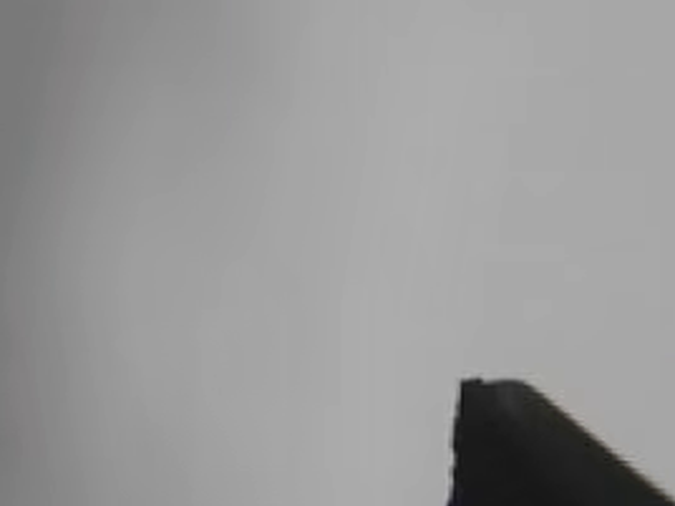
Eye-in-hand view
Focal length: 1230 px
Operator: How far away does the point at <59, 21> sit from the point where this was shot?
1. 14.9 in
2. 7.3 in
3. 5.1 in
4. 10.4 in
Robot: 4
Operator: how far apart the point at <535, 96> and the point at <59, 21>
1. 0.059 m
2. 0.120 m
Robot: 2
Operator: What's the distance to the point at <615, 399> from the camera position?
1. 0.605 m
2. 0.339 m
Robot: 2
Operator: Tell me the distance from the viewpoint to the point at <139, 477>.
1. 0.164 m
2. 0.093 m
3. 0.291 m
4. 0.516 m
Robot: 3
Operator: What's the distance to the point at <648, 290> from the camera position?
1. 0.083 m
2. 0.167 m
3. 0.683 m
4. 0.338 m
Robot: 4
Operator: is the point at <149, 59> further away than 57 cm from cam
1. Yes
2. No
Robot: 2
